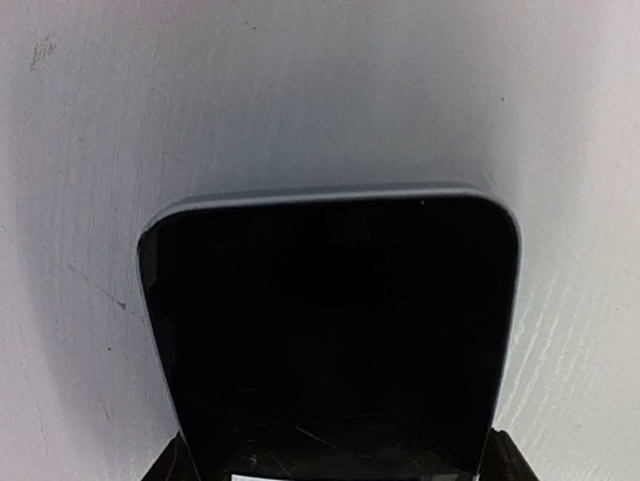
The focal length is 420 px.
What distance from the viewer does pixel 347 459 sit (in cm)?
8.2

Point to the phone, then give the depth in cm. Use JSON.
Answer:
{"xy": [328, 316], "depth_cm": 7.5}

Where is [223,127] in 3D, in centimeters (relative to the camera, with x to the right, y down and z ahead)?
(-1.7, -2.0, 7.3)

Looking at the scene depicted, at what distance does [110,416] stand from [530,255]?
10.6 centimetres

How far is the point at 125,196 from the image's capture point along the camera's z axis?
7.6cm

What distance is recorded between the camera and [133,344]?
8.5cm

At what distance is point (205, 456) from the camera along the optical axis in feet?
0.272

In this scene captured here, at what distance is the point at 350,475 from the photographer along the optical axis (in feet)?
0.274

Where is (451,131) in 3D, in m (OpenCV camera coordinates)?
(0.024, -0.020, 0.074)

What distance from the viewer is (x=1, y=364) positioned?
8.6 centimetres

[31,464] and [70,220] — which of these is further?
[31,464]

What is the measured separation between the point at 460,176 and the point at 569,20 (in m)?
0.042

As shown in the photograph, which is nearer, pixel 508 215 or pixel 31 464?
pixel 508 215

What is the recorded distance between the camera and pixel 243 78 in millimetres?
71

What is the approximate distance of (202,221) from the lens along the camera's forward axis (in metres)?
0.072

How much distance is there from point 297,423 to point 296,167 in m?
0.051

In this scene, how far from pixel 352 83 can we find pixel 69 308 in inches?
3.00

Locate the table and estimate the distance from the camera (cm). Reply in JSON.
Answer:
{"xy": [618, 143], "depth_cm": 7.5}
